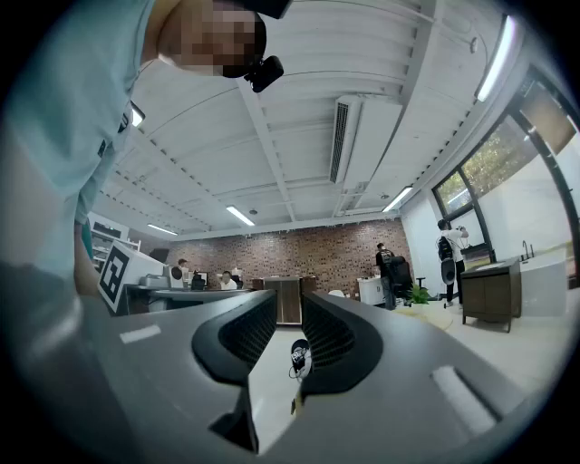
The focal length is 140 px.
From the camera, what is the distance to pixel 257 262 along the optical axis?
4.112 m

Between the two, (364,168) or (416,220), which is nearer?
(364,168)

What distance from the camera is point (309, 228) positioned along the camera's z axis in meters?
4.212

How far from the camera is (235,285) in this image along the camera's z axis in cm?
291.2

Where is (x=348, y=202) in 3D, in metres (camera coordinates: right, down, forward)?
(1.711, -0.715, 3.749)

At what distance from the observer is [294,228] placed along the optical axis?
4.280 meters

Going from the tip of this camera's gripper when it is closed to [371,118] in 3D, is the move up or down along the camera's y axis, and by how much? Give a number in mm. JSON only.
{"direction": "up", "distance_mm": 1263}

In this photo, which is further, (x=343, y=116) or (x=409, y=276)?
(x=409, y=276)

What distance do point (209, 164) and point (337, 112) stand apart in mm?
2141

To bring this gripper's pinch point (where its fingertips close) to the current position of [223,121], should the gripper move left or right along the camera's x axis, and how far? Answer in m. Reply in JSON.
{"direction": "left", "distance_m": 0.856}

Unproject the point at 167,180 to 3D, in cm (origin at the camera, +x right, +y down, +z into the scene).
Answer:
(-260.6, -99.0, 225.9)

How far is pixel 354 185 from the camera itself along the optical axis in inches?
93.40

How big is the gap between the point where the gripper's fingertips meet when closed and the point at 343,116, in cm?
176.6

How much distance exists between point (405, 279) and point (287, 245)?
315.9cm

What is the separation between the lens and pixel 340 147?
160.4 cm

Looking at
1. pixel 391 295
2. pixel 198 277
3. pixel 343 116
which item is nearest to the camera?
pixel 343 116

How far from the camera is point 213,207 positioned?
3.546m

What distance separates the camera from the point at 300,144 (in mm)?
1903

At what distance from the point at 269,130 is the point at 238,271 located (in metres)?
3.587

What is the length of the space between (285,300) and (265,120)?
9.784ft

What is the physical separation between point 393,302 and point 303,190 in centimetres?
332.1

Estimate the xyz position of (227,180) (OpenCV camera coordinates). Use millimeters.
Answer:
(-1274, -949, 2577)

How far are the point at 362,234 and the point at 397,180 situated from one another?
1.816 metres

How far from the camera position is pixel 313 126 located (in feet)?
5.268

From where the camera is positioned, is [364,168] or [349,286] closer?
[364,168]

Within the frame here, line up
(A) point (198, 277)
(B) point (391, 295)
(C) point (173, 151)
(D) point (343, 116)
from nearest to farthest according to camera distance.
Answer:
(D) point (343, 116) → (C) point (173, 151) → (B) point (391, 295) → (A) point (198, 277)

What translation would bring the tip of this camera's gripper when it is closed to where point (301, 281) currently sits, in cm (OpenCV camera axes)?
(24.2, 101.7, 247.7)
